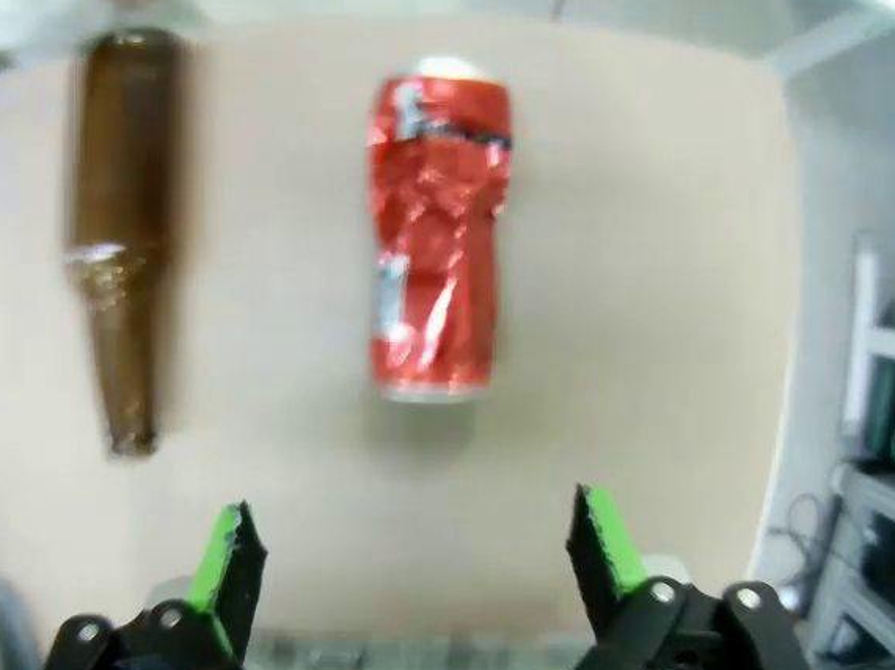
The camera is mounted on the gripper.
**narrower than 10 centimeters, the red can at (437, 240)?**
yes

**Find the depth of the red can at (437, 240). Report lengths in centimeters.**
Around 21.6 centimeters.

